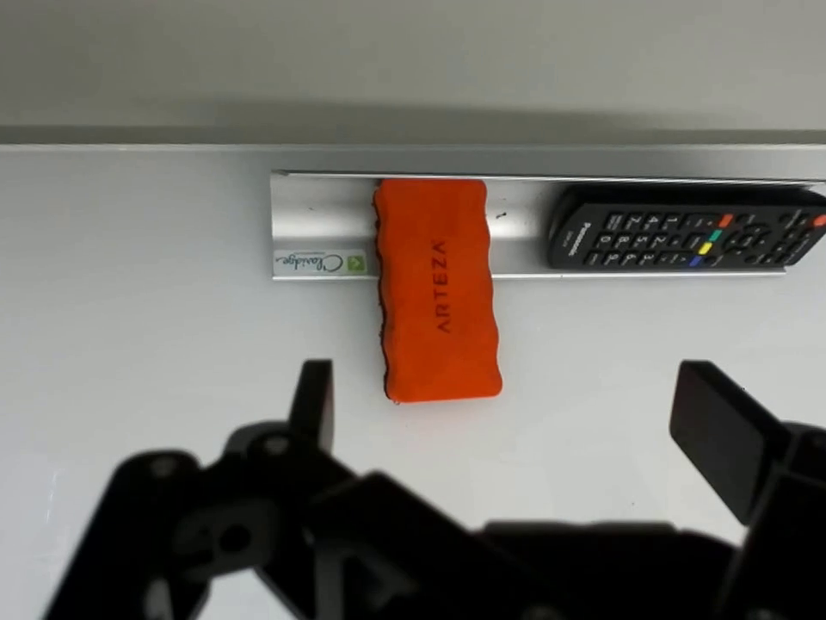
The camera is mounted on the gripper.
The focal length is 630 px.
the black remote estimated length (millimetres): 162
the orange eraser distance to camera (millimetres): 304
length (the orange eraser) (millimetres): 108
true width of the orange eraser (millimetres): 55
